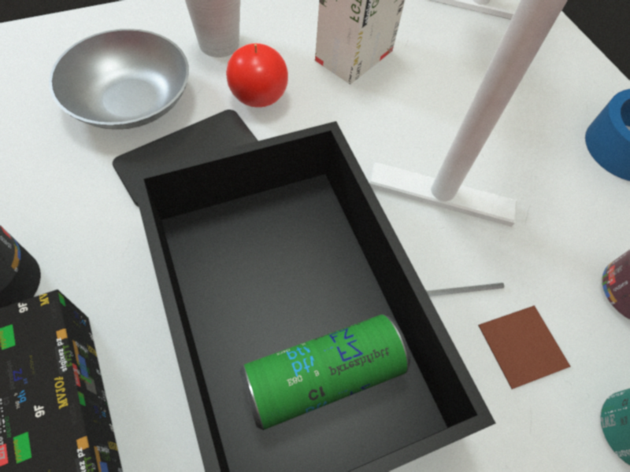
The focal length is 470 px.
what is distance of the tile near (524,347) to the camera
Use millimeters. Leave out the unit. 441
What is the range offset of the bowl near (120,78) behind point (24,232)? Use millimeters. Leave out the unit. 103
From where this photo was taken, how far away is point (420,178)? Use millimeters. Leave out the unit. 516
